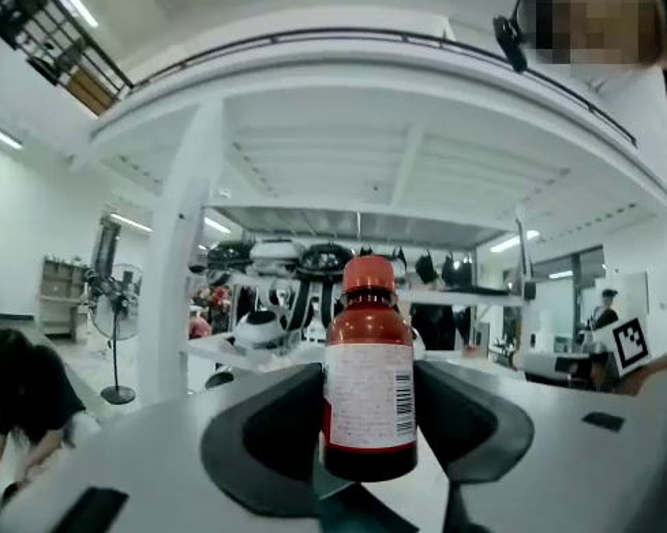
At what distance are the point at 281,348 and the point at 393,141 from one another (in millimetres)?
1945

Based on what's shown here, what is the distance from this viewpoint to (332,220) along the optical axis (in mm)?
1214

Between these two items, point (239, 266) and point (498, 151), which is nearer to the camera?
point (239, 266)

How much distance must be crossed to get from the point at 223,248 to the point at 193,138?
769mm

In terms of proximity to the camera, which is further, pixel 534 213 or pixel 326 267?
pixel 534 213

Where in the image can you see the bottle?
(370, 378)

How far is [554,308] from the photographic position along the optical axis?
105.83 inches

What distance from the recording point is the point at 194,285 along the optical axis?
1.148 meters

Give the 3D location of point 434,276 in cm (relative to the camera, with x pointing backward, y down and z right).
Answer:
(-143.9, 7.5, 76.1)

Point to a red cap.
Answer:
(367, 276)

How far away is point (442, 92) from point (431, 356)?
1772 millimetres

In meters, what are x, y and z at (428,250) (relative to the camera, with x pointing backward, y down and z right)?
(-1.499, -0.129, 0.745)

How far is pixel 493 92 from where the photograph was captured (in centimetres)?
89.7

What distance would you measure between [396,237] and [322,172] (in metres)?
1.530

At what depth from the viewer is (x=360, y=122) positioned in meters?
1.449

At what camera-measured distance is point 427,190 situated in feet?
8.124

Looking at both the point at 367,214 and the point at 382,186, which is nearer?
the point at 367,214

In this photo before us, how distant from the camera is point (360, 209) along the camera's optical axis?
1.009 metres

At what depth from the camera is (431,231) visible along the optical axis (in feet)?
3.797
